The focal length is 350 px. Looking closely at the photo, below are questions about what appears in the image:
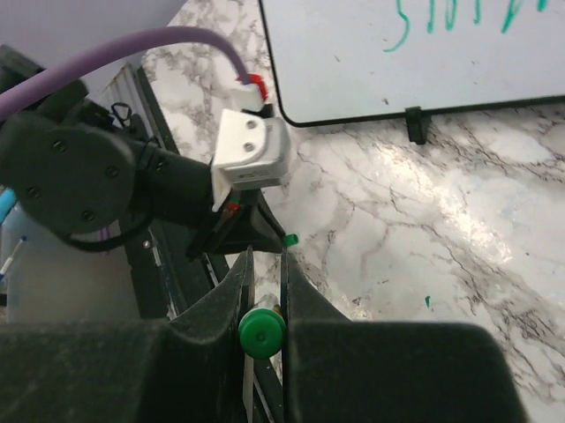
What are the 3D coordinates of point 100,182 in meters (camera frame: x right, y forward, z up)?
(-0.097, 0.181, 0.016)

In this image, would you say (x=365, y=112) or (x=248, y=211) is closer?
(x=248, y=211)

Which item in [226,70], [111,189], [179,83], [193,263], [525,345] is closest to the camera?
[111,189]

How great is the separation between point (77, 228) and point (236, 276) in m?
0.114

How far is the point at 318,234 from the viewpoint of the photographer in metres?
0.356

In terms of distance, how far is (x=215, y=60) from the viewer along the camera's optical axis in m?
0.565

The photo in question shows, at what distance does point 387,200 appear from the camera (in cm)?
32.5

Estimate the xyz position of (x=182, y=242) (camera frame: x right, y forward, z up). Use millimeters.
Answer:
(-140, 473, -40)

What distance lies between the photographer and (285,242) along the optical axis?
0.364 meters

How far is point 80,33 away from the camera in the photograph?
0.685 metres

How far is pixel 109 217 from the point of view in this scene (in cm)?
18.6

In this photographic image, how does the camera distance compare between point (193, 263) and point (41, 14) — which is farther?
point (41, 14)

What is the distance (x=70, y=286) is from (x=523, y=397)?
2.149 ft

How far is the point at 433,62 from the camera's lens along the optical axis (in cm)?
28.2

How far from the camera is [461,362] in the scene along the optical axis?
0.034 m

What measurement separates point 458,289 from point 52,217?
0.278 m

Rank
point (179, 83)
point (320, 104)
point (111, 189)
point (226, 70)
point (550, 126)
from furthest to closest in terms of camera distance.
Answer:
1. point (179, 83)
2. point (226, 70)
3. point (320, 104)
4. point (550, 126)
5. point (111, 189)

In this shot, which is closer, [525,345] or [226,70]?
[525,345]

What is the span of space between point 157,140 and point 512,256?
540 millimetres

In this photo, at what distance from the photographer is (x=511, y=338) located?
0.241 metres

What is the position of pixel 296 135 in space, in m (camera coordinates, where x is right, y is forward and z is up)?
(0.013, 0.416, 0.094)

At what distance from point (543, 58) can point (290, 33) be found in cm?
21.7

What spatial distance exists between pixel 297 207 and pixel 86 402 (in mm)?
353
